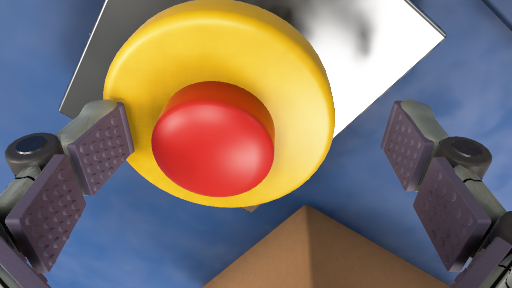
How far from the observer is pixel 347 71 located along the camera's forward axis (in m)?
0.16

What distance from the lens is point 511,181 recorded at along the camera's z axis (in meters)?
0.24

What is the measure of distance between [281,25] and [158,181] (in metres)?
0.08

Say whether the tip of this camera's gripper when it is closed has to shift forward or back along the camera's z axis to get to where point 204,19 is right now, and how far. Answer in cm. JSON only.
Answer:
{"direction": "back", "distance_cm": 3.1}

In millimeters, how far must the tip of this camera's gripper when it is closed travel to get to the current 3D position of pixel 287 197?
140

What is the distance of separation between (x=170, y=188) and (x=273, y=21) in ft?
0.28

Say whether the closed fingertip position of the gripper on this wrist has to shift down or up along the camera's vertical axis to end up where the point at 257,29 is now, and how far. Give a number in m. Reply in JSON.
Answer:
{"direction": "up", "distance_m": 0.027}

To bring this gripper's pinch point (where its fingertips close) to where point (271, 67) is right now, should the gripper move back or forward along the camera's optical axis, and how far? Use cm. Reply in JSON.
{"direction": "back", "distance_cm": 2.3}

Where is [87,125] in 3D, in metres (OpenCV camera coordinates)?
(-0.055, -0.006, 0.114)

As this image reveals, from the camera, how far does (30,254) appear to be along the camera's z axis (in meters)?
0.09

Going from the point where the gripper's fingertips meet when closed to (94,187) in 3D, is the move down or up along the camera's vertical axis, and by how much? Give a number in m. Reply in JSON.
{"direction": "down", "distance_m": 0.024}

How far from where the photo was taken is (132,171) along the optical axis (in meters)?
0.26

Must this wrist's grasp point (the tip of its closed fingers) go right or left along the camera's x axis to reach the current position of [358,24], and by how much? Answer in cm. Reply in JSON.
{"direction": "right", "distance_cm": 4.5}

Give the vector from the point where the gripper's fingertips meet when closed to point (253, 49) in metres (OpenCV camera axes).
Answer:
(0.000, -0.021, -0.026)

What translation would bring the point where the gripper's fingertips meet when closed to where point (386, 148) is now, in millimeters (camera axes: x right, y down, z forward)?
(54, 11, 1)

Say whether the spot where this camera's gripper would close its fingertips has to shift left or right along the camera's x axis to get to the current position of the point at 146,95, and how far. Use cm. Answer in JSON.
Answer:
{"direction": "left", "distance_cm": 3.9}

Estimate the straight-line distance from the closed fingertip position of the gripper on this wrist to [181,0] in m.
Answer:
0.06

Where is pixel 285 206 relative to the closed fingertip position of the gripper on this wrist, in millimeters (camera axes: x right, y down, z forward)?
(24, 58, 135)

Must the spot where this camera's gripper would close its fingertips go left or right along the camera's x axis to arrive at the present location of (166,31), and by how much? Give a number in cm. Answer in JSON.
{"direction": "left", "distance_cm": 2.8}

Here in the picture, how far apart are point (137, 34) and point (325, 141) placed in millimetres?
77
